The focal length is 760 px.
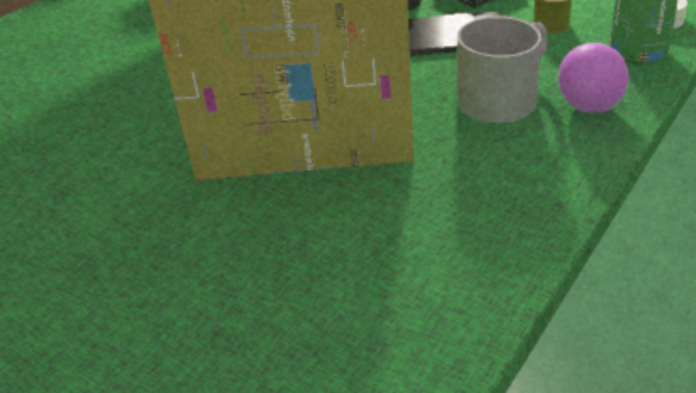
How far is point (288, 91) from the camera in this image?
25.73 inches

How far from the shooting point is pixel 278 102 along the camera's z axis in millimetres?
661

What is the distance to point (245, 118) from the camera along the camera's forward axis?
67.0cm

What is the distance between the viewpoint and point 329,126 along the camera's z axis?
26.70 inches

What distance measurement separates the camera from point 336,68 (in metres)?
0.640

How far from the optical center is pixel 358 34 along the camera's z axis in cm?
62.0

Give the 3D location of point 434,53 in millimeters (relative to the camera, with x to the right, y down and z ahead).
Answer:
(98, -162, 852)

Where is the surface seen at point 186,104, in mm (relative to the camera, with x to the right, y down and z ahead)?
(-132, -78, 660)

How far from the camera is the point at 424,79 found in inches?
32.04

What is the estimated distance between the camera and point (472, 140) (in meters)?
0.723

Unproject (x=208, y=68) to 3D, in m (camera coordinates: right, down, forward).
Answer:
(-0.111, -0.105, 0.638)

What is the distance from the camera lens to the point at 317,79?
2.121 feet
